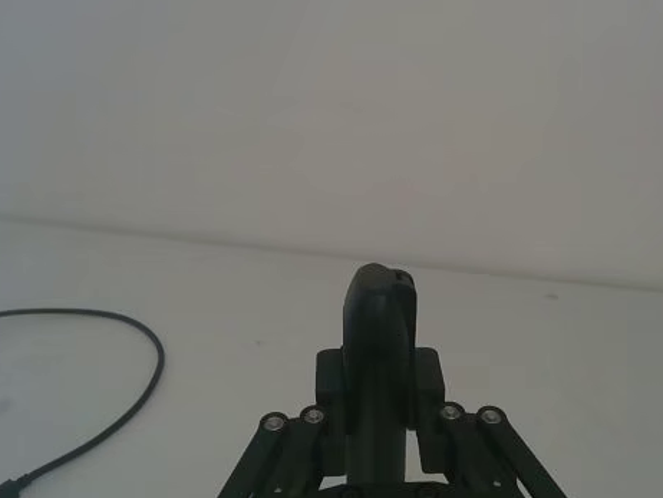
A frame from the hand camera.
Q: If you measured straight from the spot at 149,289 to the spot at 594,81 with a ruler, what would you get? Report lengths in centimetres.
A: Roughly 43.7 cm.
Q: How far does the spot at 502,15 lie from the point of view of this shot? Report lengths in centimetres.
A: Around 46.3 cm.
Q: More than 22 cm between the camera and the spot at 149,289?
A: yep
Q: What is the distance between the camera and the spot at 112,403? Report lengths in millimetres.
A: The camera is 410 mm from the spot at 112,403.
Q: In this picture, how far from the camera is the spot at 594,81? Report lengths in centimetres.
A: 47.2 cm from the camera.
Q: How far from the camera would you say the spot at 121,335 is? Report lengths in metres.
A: That's 0.475 m.
